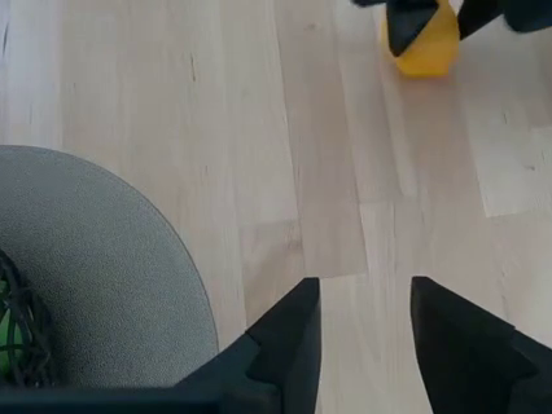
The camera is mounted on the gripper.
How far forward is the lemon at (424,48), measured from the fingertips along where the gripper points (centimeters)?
24.1
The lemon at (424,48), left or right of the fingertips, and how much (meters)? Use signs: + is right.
+0.064
